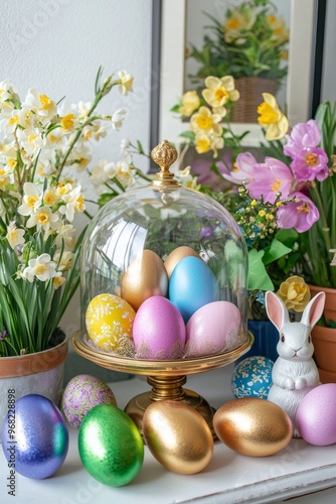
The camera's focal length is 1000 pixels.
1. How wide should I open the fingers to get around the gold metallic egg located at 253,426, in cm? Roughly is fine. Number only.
4
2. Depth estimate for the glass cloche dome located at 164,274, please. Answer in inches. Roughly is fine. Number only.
31
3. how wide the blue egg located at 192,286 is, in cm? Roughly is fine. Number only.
4
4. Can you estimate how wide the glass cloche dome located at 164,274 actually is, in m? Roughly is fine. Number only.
0.13
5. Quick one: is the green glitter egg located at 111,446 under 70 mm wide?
Yes.
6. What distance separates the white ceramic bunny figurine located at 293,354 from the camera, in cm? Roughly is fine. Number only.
79
